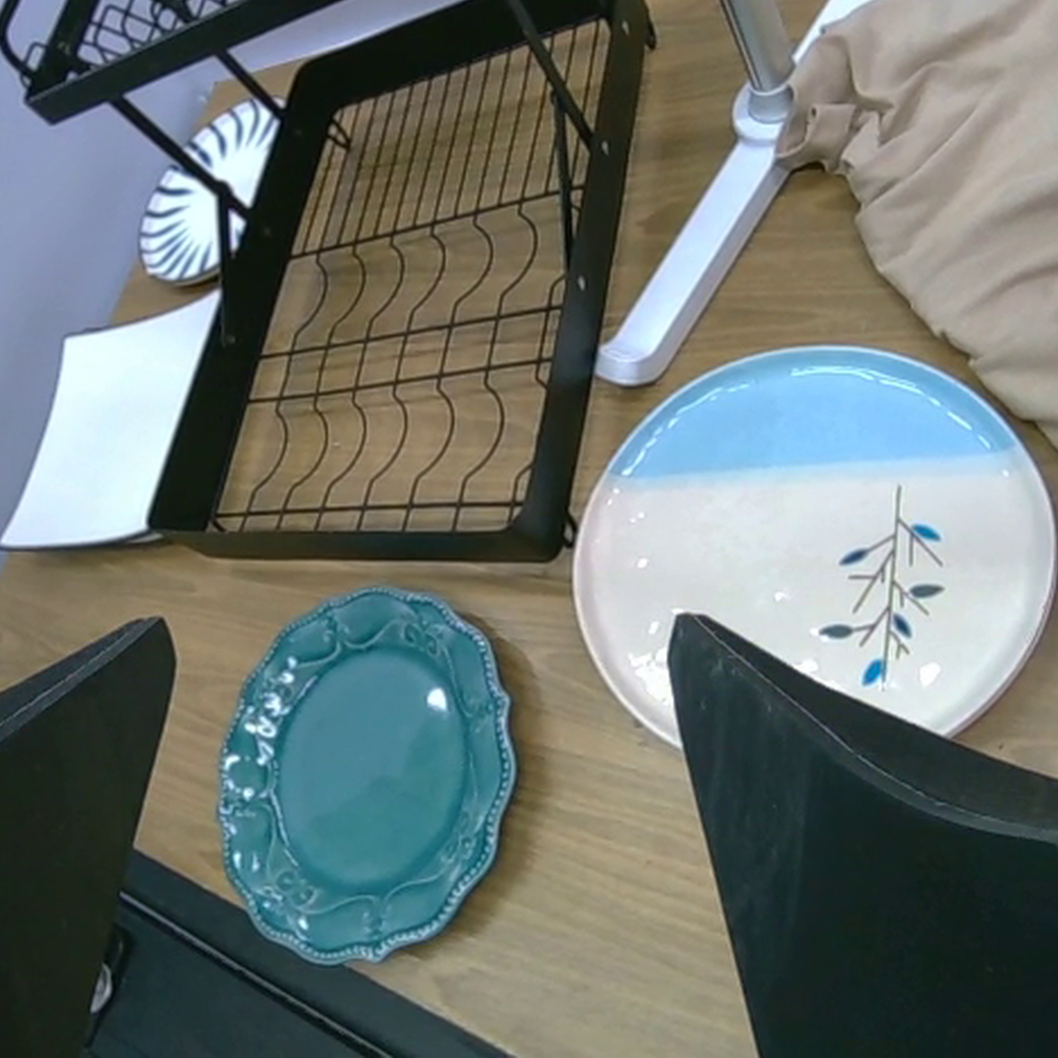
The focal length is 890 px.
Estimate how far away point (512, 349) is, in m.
0.548
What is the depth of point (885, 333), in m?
0.443
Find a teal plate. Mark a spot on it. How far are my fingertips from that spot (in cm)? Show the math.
Where the fingertips would meet: pixel (415, 637), depth: about 14.9 cm
Teal plate: pixel (367, 762), depth: about 50.5 cm
Ahead = object depth - fingertip depth = 50.5 - 14.9 = 35.6 cm
Right of the fingertips: about -4.2 cm
Down from the fingertips: about 11.9 cm
Distance = sqrt(ahead^2 + right^2 + down^2) = sqrt(35.6^2 + (-4.2)^2 + 11.9^2) = 37.8 cm
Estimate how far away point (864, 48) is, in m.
0.467
